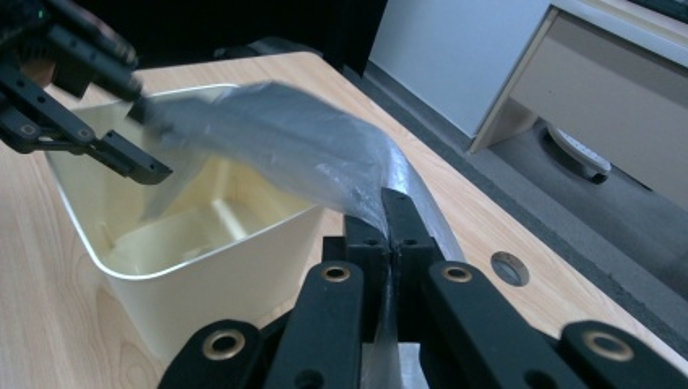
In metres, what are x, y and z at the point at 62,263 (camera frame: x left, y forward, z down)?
(0.251, 0.313, 0.062)

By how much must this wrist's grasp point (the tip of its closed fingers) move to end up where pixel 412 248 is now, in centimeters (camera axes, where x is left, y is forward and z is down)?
(-0.7, -3.4, 0.6)

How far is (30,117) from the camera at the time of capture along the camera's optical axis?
0.577 feet

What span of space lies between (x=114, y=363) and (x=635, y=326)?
53.5 centimetres

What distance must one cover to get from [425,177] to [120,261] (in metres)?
0.39

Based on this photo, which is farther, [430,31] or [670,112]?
[430,31]

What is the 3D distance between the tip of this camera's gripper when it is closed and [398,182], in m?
0.02

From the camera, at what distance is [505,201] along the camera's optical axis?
58.29 inches

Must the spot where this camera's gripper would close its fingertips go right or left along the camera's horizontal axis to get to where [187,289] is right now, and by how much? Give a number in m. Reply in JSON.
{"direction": "left", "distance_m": 0.097}

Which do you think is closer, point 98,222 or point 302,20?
point 98,222

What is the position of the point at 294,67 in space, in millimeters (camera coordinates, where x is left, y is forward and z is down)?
(90, 657, -237)

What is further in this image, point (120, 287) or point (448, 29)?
point (448, 29)

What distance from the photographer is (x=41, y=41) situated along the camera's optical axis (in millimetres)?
192

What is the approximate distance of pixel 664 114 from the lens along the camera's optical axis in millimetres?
1105

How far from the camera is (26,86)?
17.4 cm

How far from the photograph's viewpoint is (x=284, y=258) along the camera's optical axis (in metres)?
0.26

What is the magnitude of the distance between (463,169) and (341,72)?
74.9 cm

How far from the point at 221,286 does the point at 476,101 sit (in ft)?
5.14

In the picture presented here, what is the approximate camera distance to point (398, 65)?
1.83 meters

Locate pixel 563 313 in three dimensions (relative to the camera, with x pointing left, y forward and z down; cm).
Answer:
(-25.1, 39.7, 13.6)

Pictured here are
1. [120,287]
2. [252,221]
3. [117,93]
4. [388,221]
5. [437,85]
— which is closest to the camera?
[388,221]

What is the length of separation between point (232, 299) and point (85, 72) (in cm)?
17.0

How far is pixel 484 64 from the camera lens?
4.813ft

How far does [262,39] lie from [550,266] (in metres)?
1.45

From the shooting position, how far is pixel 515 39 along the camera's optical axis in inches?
52.83

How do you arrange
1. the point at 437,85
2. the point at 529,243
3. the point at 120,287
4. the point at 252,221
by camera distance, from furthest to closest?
the point at 437,85, the point at 529,243, the point at 252,221, the point at 120,287

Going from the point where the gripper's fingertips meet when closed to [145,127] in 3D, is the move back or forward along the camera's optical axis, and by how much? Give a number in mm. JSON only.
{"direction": "forward", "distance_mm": 117}
